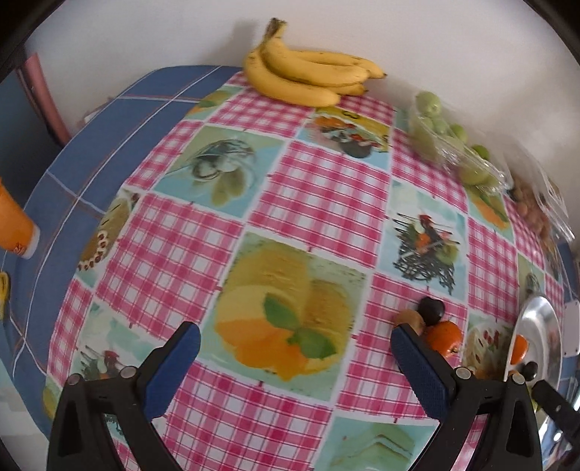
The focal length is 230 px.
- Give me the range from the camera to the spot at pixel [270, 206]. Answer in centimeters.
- The camera is 21.8 centimeters from the spot at pixel [270, 206].
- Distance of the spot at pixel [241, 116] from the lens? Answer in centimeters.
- Depth: 28.3 centimeters.
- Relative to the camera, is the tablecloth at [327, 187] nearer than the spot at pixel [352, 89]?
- Yes.
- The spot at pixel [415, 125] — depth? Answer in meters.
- Around 0.249 meters.
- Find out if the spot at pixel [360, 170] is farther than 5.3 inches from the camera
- Yes.
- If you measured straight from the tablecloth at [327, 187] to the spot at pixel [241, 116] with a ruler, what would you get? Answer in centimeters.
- It comes to 16.4 centimeters.
